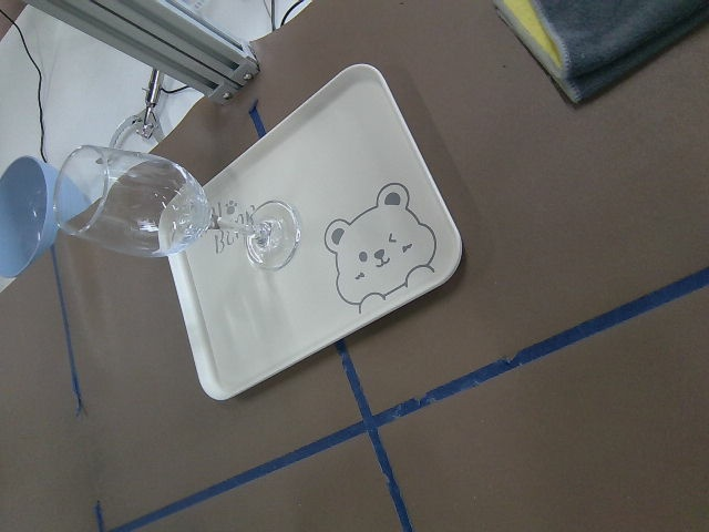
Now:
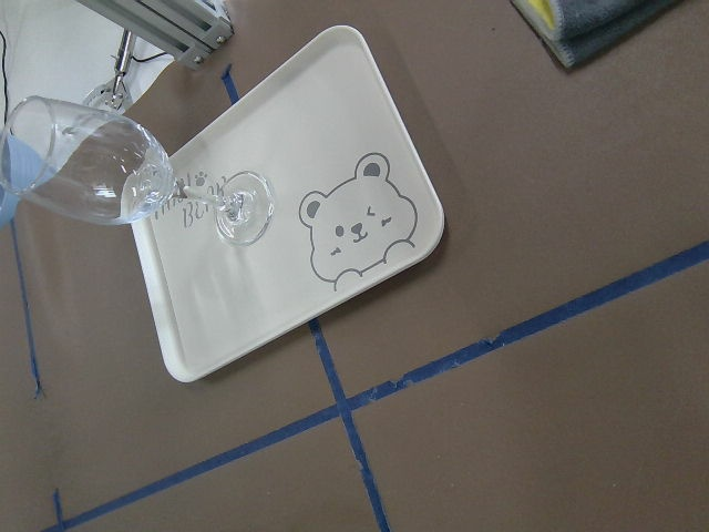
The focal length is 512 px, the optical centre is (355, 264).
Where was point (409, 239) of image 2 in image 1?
[429, 265]
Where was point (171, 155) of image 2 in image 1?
[204, 187]
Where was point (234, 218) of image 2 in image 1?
[263, 245]
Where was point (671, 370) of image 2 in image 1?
[680, 388]
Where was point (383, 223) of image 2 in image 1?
[404, 249]
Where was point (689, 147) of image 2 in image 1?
[692, 178]
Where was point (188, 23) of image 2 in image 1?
[218, 64]
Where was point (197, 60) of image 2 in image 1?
[226, 96]
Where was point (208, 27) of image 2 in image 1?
[236, 66]
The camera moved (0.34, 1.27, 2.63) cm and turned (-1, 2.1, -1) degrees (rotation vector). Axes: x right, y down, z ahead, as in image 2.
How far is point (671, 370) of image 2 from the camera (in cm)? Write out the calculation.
Same point in image 1: (680, 388)
Lens distortion: small
Without the rotation = (680, 388) rotated by (1, -2.1, 1) degrees = (651, 381)
Disparity in x = 651 - 671 = -20 px
Pixels from centre = 651 - 355 = 296 px
Depth = (focal length * move right - pixels from centre * move ahead) / disparity = (512 * 0.34 - 296 * 2.63) / (-20) = (174.08 - 778.48) / (-20) = -604.4 / (-20) = 30.2 cm
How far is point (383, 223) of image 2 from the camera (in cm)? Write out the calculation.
Same point in image 1: (404, 249)
Lens distortion: small
Without the rotation = (404, 249) rotated by (1, -2.1, 1) degrees = (385, 241)
Disparity in y = 241 - 223 = 18 px
Pixels from centre = 241 - 264 = -23 px
Depth = (focal length * move down - pixels from centre * move ahead) / disparity = (512 * 1.27 - (-23) * 2.63) / 18 = (650.24 - (-60.49)) / 18 = 710.73 / 18 = 39.5 cm
